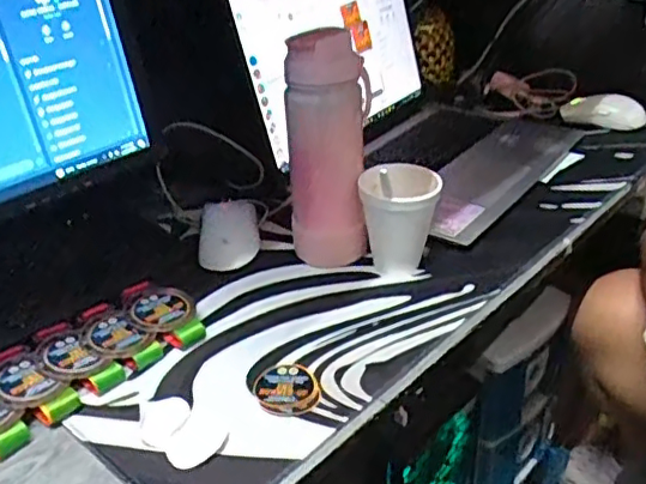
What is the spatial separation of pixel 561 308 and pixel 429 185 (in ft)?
1.057

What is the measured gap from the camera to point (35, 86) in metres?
0.650

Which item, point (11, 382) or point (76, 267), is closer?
point (11, 382)

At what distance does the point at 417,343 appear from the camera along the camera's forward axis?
0.578 m

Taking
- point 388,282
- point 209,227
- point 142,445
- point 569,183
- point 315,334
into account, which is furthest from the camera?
point 569,183

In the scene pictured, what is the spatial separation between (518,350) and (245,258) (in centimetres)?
34.4

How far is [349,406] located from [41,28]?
456 millimetres

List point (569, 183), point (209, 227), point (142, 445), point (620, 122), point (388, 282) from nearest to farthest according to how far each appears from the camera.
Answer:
1. point (142, 445)
2. point (388, 282)
3. point (209, 227)
4. point (569, 183)
5. point (620, 122)

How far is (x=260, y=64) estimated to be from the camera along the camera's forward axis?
0.800 metres

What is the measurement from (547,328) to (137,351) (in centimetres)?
49.9

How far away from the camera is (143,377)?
1.847 feet

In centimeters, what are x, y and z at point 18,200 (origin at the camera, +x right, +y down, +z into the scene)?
(-29.1, -3.9, 65.1)

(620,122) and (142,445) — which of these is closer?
(142,445)

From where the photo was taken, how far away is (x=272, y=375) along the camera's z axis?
21.70 inches

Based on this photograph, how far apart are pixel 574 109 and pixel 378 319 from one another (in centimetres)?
53.8

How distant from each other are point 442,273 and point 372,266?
0.232ft

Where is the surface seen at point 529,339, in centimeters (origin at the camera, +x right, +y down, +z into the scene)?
(24.6, 11.7, 81.4)

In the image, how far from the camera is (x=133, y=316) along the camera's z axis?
1.971ft

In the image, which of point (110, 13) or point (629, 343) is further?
point (629, 343)

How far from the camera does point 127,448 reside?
495 mm

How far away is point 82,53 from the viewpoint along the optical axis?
678 millimetres

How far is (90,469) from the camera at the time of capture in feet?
1.583

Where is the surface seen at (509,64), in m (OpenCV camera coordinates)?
(0.291, -0.277, 1.062)
